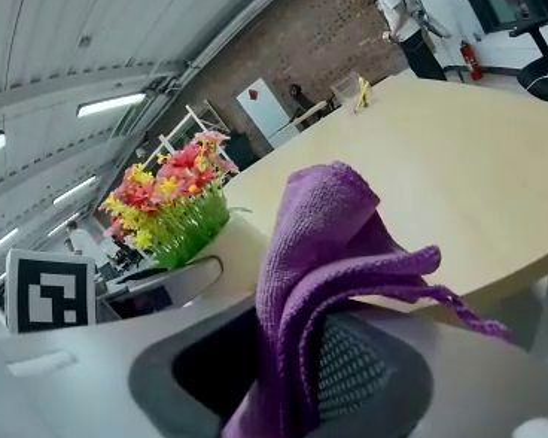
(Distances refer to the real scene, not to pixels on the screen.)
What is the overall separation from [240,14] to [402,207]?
415.2cm

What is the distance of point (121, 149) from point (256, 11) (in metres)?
4.567

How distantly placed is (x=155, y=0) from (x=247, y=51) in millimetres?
1942

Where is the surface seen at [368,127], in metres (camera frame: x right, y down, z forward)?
(0.222, -0.210, 0.470)

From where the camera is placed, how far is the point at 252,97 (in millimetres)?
3273

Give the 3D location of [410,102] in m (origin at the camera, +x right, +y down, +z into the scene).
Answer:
(0.309, -0.256, 0.413)

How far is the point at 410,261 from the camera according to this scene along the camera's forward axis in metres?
0.082

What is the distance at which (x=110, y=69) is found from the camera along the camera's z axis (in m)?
2.425

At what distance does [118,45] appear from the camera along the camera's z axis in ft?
6.909

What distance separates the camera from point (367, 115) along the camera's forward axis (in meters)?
0.549

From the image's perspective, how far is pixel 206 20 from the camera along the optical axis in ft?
9.299

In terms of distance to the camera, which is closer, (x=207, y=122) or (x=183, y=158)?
(x=183, y=158)

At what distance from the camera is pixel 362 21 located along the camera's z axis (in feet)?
8.548

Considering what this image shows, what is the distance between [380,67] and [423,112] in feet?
12.410

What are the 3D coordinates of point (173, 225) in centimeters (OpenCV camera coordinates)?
(-10.0, 0.8, 21.6)

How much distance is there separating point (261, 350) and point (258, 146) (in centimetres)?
461.1

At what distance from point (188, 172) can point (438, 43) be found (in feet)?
13.661

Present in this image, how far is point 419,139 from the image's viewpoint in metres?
0.287

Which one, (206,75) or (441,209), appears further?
(206,75)

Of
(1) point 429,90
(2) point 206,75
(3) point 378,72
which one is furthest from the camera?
(2) point 206,75

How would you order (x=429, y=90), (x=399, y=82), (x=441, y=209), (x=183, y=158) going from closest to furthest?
(x=441, y=209) < (x=183, y=158) < (x=429, y=90) < (x=399, y=82)

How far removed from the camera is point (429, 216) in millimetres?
182

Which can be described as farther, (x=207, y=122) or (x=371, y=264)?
(x=207, y=122)
